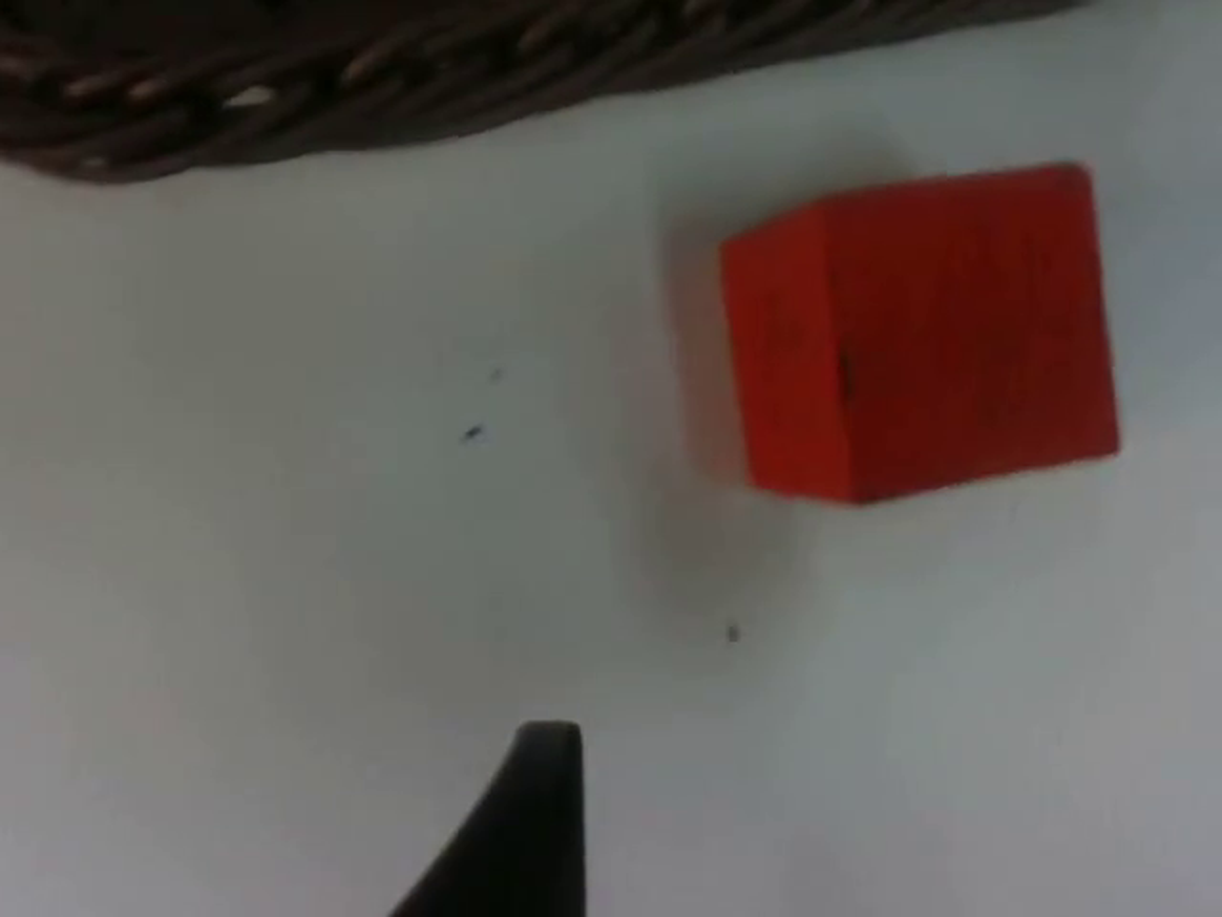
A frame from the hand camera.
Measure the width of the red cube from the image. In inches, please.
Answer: 2.6 inches
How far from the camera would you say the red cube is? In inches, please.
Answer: 7.5 inches
